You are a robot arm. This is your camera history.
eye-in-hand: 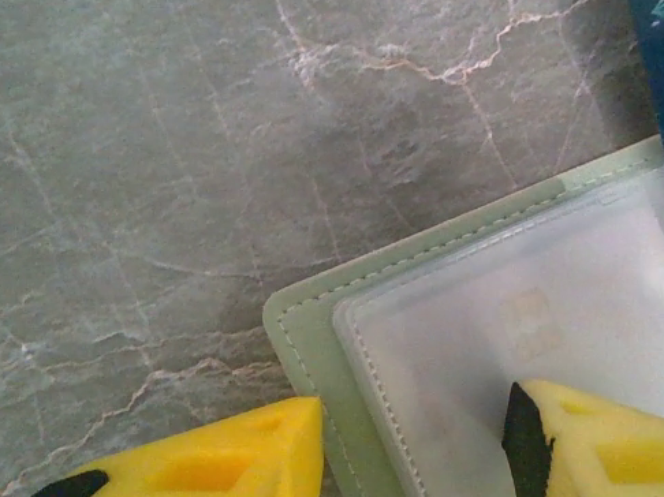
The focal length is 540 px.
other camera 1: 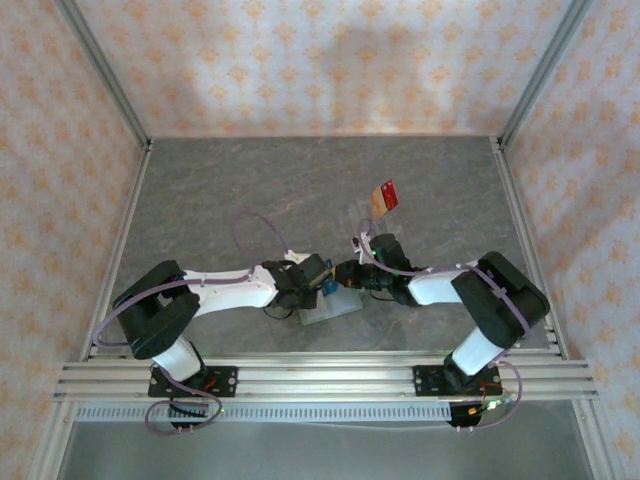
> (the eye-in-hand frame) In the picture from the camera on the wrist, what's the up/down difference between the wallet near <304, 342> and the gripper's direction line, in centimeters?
The gripper's vertical error to the wallet near <304, 342>, expressed in its own frame, is 0.8 cm up.
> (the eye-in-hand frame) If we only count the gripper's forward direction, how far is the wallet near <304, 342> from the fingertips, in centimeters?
Along where the gripper points, the separation between its tips and the wallet near <304, 342> is 0.8 cm.
